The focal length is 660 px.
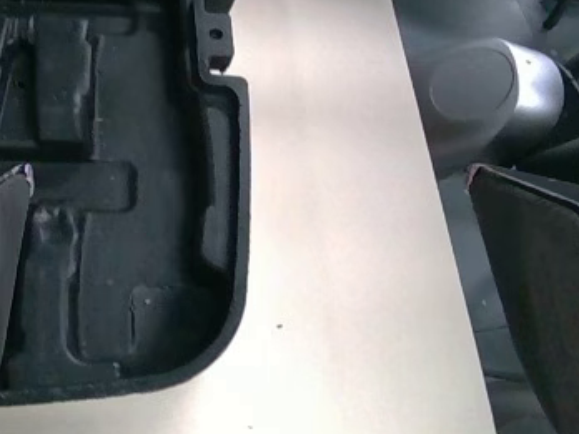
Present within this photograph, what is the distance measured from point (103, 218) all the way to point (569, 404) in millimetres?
155

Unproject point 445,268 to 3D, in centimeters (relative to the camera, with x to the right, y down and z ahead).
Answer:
(5.4, 1.8, 24.7)

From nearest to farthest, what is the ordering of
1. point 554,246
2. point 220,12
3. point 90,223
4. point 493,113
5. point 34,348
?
point 554,246 → point 34,348 → point 90,223 → point 220,12 → point 493,113

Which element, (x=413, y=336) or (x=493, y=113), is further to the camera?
(x=493, y=113)

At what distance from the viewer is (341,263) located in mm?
235

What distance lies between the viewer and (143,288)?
0.203 m

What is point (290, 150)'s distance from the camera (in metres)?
0.246

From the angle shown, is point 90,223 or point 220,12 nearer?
point 90,223

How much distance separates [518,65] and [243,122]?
0.965ft

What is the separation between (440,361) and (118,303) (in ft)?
0.357

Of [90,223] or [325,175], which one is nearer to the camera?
[90,223]

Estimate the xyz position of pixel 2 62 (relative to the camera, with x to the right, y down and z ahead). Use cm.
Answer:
(-9.6, -5.2, 20.7)

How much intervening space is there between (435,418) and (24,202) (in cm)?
16.6

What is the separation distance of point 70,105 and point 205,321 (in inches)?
3.23

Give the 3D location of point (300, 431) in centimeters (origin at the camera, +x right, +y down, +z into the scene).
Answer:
(0.2, 6.5, 21.0)

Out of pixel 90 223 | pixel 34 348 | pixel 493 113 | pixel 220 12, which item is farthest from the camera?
pixel 493 113

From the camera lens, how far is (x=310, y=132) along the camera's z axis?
0.252m

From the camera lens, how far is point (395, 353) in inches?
9.02

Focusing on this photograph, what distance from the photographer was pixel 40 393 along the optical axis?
16.6 cm

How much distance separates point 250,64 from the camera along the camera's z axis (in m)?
0.255

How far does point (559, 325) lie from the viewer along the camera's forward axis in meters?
0.086

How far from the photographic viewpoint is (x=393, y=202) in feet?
0.826

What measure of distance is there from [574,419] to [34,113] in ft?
0.586
